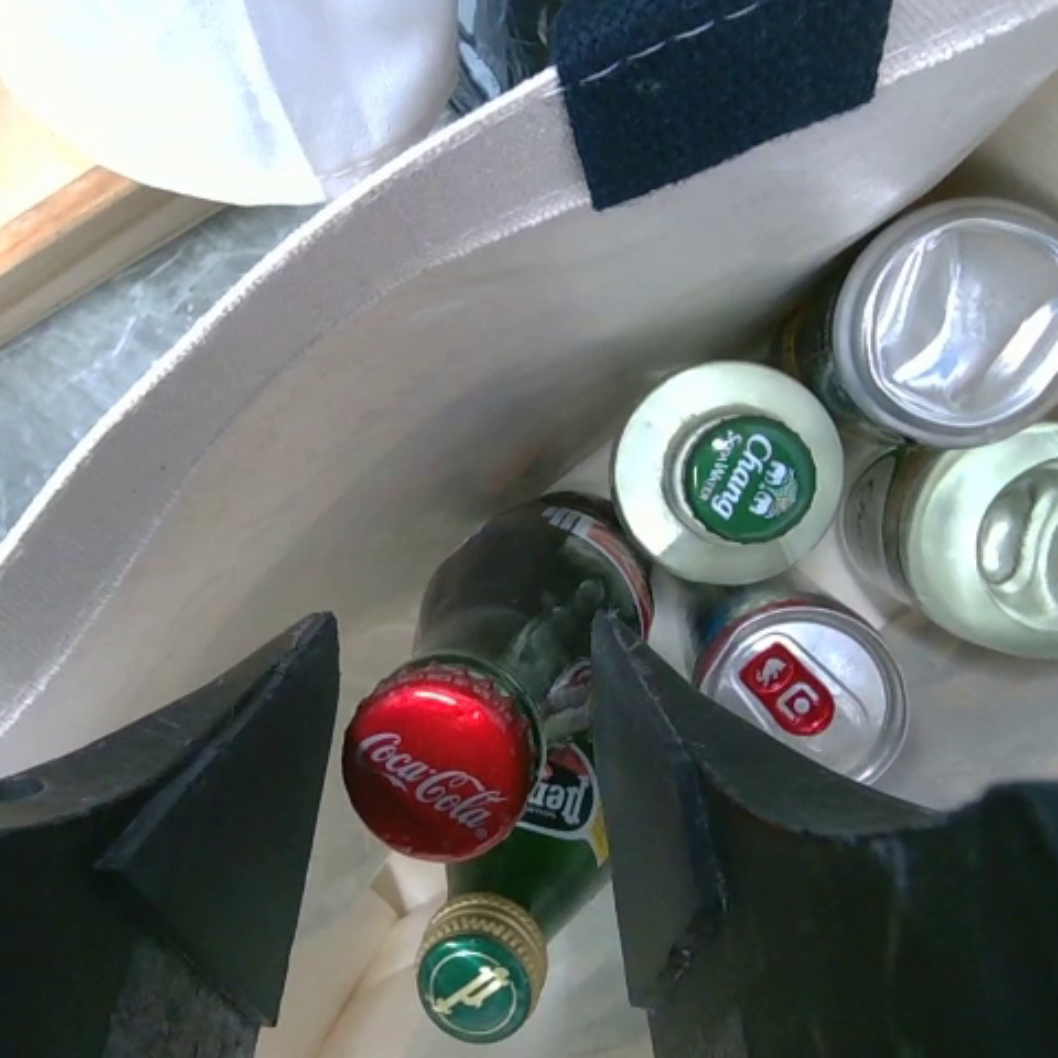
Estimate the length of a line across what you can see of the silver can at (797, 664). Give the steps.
Real size ≈ 6.1 cm
Edge pixels: (700, 606), (905, 729)
Apparent size = √((905 − 700)² + (729 − 606)²) = 239 px
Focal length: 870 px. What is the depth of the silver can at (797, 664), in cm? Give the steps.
Depth = focal length × real size / apparent size = 870 × 6.1 / 239 = 22.2 cm
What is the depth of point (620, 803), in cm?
10.7
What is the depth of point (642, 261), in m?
0.155
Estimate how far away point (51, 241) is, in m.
0.336
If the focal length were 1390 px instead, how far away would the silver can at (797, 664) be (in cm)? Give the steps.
Depth = focal length × real size / apparent size = 1390 × 6.1 / 239 = 35.5 cm
